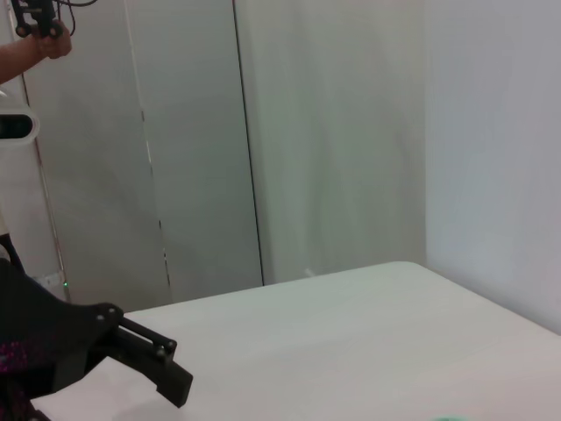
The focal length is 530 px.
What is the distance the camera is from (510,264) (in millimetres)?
640

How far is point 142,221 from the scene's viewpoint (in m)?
1.940

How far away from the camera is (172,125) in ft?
6.193

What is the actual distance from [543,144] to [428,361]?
0.821 feet

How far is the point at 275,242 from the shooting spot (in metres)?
1.864

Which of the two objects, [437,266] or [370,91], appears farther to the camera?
[370,91]

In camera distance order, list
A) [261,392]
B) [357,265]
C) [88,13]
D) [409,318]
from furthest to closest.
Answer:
[88,13] → [357,265] → [409,318] → [261,392]

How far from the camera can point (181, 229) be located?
6.508ft

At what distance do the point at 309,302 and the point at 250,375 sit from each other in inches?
7.33

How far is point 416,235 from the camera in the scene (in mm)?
1005

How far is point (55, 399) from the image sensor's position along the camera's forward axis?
1.634ft

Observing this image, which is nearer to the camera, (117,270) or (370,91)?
(370,91)

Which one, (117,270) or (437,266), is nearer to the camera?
(437,266)

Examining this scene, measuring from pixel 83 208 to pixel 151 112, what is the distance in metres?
0.412

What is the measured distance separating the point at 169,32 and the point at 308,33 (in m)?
0.707

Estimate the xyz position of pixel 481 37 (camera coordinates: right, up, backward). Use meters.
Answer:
(0.219, 0.196, -0.601)

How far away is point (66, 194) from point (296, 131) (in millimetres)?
888

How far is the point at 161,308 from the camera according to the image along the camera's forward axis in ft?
2.298

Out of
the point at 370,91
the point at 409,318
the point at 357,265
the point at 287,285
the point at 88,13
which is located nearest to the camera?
the point at 409,318

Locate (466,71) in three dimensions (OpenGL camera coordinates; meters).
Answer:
(0.215, 0.168, -0.639)

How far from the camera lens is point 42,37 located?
3.724ft

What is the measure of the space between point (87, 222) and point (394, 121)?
1.287m

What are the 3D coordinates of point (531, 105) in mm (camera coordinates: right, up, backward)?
(253, 110, -554)
